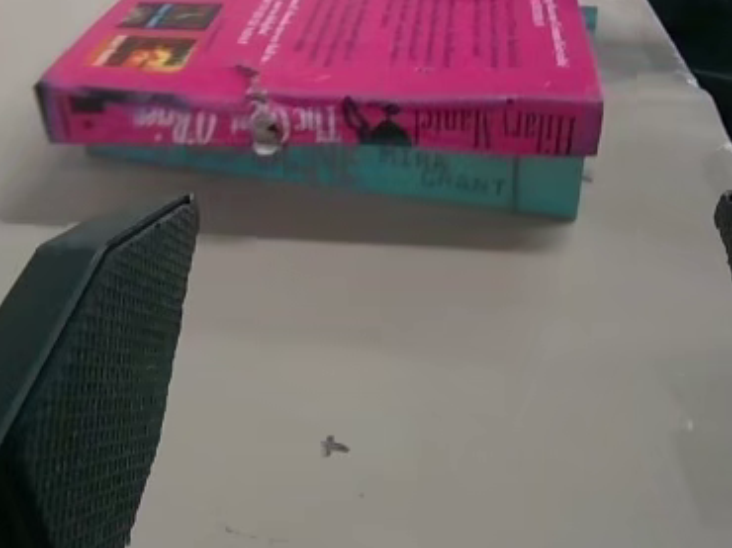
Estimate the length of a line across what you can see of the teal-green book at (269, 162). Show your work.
Actual size: about 22.1 cm
Edges: (94, 147), (580, 190)
Size in the image = sqrt((580 - 94)^2 + (190 - 147)^2) = 488 px
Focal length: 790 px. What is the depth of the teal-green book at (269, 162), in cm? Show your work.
Distance = focal length * actual size / size in the image = 790 * 22.1 / 488 = 35.8 cm
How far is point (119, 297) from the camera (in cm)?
7.6
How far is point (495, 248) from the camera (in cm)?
30.3
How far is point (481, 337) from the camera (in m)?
0.266
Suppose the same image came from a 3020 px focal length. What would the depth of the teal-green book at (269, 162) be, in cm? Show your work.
Distance = focal length * actual size / size in the image = 3020 * 22.1 / 488 = 136.8 cm
